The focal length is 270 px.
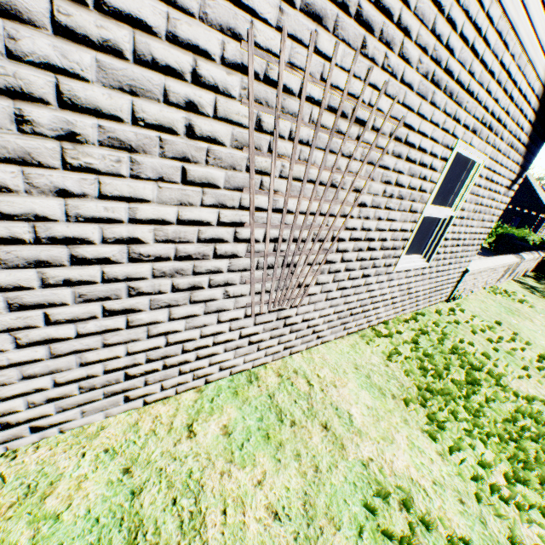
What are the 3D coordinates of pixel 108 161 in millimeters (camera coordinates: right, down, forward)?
(-746, -506, 1240)

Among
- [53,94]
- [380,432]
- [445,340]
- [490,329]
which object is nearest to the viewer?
[53,94]

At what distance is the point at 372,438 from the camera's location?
7.70 feet

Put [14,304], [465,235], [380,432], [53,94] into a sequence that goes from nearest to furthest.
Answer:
1. [53,94]
2. [14,304]
3. [380,432]
4. [465,235]

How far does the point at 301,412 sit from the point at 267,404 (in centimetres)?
30

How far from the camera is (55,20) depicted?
0.96m

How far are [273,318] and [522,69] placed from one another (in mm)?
3807

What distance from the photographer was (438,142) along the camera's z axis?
271cm

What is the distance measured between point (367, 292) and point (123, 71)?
10.3 ft

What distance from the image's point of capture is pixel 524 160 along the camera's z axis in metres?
4.40

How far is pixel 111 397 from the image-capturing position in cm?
191

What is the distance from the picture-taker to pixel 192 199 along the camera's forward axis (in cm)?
155

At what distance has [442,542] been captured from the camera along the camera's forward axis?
1.78 meters

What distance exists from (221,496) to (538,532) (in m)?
2.38

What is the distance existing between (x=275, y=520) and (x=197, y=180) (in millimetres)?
2061

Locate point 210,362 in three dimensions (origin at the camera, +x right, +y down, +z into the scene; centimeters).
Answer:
(-53, 77, 234)

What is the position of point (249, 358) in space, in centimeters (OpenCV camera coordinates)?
(-22, 83, 265)

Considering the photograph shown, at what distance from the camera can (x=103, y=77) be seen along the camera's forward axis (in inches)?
43.2

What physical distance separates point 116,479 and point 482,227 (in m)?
6.02

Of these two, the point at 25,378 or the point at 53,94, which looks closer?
the point at 53,94

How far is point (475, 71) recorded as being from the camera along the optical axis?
2.50 m

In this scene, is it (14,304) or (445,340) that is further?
(445,340)

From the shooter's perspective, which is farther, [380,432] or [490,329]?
[490,329]
